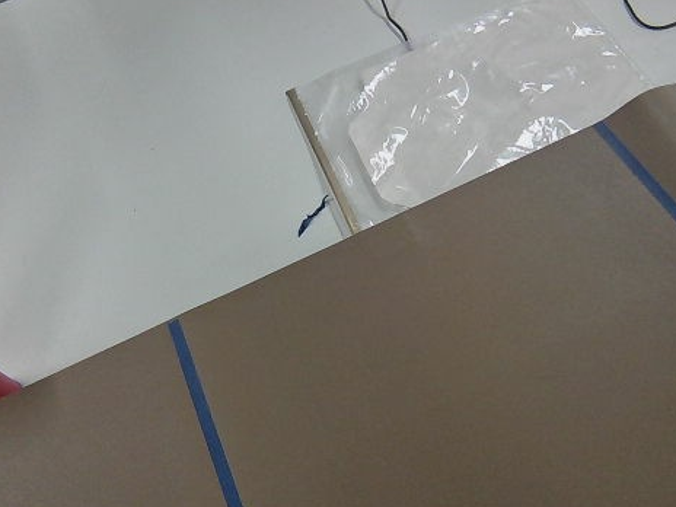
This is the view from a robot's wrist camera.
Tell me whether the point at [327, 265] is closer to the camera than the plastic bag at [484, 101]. yes
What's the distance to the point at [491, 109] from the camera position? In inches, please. Depth: 30.1 inches.
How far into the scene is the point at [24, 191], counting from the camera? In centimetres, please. Its depth is about 82.1 centimetres.
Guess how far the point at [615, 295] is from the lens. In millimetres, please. It's 505 millimetres away.
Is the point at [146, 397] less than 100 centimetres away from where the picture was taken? yes
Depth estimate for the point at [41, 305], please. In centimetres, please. It's 73.1 centimetres away.
